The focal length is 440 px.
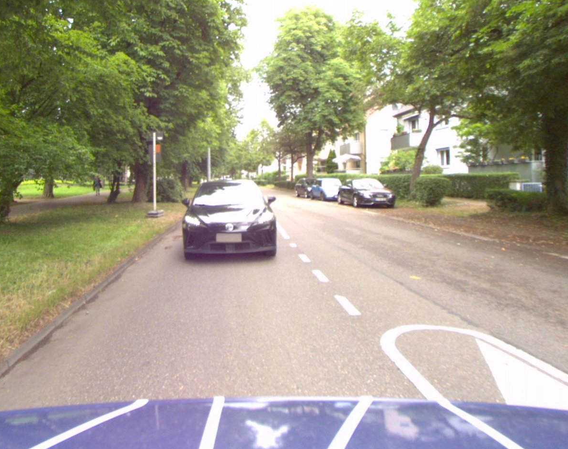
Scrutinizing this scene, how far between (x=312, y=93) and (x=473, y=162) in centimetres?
1420

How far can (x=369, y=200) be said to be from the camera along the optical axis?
2063cm

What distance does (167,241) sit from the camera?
11643 mm

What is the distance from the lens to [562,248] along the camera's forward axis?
1052 centimetres

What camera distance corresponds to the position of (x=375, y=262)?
28.7ft

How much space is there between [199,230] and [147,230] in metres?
4.99

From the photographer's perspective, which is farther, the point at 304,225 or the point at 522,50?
the point at 304,225

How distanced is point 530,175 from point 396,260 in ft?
55.0

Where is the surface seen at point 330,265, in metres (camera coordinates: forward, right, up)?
(8.43, 0.78, -0.74)

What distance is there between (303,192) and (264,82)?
39.2ft

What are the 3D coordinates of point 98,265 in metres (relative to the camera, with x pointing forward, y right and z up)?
(7.33, -3.26, -0.73)

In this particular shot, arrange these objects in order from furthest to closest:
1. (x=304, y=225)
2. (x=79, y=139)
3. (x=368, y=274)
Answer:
(x=304, y=225) > (x=79, y=139) > (x=368, y=274)

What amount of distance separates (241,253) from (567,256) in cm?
635

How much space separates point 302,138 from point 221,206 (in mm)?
33789

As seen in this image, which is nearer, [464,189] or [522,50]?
[522,50]

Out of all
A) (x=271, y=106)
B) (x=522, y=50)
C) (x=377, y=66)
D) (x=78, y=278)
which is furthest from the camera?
(x=271, y=106)

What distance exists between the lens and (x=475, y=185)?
81.4ft

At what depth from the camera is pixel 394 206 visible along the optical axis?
20.8m

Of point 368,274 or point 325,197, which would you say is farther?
point 325,197

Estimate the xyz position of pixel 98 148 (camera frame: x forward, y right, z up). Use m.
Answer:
(12.16, -5.57, 2.24)

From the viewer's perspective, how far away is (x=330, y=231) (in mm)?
13098

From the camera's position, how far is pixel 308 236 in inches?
479

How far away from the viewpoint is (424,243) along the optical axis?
10968 millimetres
